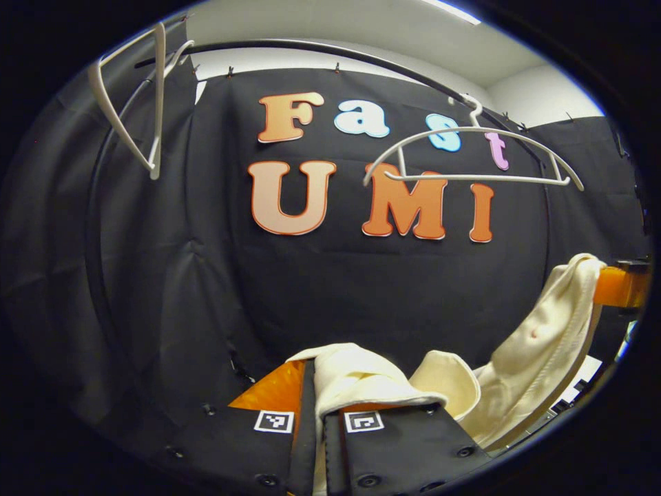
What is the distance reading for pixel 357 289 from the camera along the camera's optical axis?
29.77 inches

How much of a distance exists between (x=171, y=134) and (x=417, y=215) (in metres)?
1.024

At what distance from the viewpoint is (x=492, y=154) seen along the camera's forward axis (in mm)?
726

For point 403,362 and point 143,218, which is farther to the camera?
point 403,362

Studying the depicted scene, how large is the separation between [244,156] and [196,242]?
42.6 cm

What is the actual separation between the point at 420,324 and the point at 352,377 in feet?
2.575

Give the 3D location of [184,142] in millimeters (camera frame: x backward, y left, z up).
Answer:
(-672, 605, 511)

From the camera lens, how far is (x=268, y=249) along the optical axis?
766mm

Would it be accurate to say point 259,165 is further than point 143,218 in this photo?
Yes

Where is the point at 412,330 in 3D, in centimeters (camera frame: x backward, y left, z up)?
(-75.9, -32.3, -36.1)

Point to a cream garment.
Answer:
(527, 358)

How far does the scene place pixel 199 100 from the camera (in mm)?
678

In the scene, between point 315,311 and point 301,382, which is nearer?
point 301,382

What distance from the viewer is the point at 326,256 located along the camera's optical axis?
756 mm

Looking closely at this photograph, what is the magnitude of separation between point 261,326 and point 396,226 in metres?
0.668

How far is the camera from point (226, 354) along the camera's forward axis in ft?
2.443

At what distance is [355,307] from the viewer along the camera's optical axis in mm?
758

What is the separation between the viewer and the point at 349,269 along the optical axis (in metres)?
0.755
